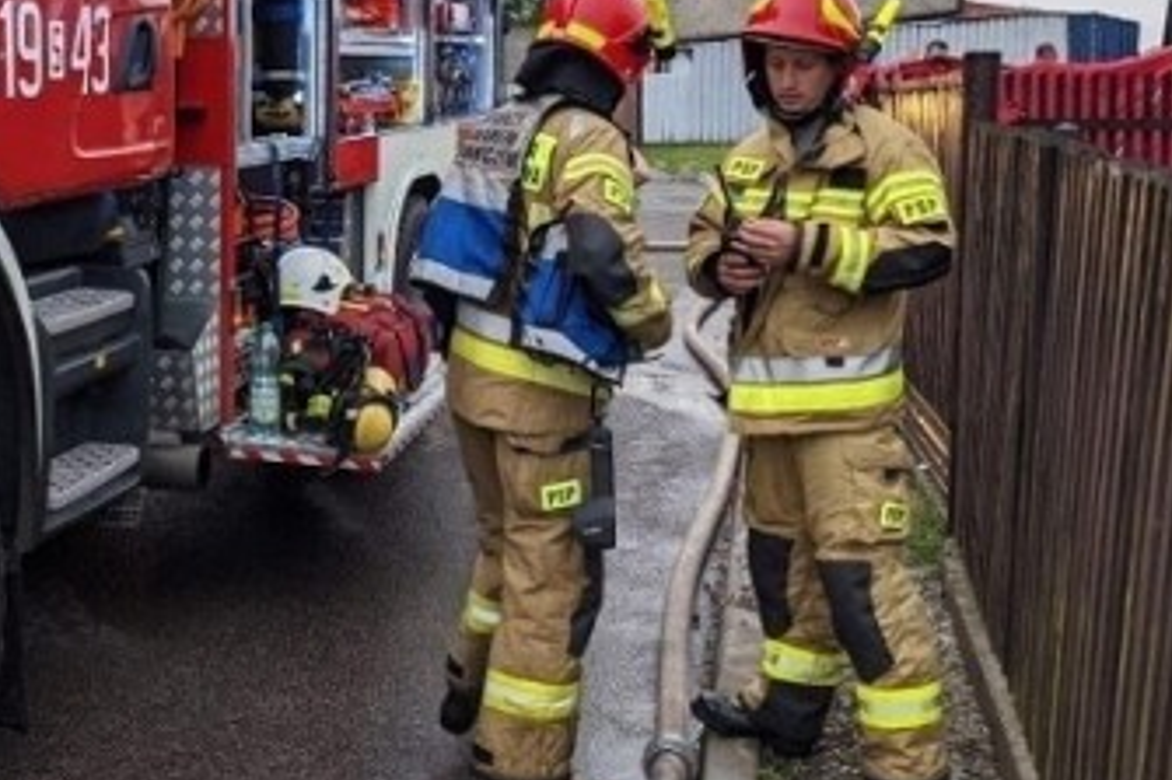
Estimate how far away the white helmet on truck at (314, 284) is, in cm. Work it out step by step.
Endpoints: (277, 280), (353, 280)
Real size ≈ 22.6 cm
Size in the image = 353 - 277 = 76 px
Focal length ≈ 1880 px
Depth = focal length * real size / size in the image = 1880 * 22.6 / 76 = 559.1 cm
